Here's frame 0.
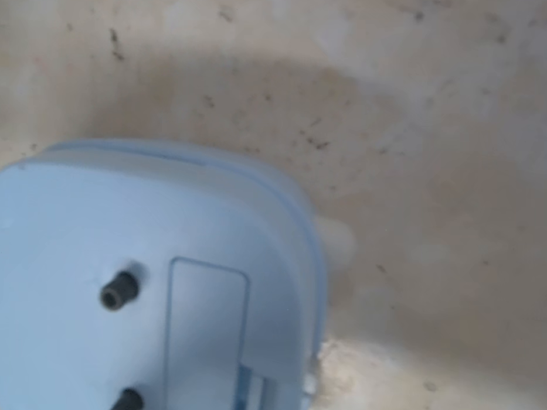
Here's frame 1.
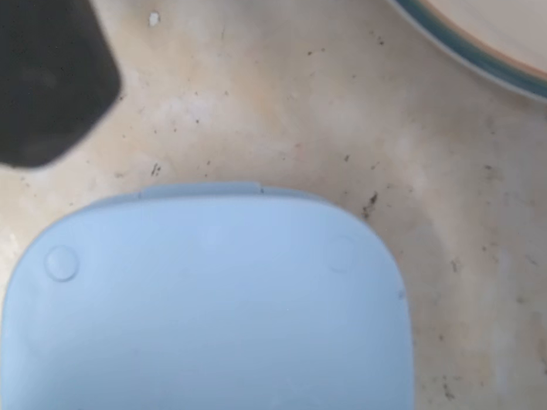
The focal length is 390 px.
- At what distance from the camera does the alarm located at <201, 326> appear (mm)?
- Approximately 75 millimetres.
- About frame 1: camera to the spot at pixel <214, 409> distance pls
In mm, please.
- The spot at pixel <214, 409> sits about 74 millimetres away.
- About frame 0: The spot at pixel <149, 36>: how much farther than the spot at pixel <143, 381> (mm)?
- Something like 21 millimetres.
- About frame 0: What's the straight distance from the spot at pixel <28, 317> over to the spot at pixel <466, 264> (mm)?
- Estimated: 113 millimetres.
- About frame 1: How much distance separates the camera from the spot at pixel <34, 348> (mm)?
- Estimated at 69 millimetres.
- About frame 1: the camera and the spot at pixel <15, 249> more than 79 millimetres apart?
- yes
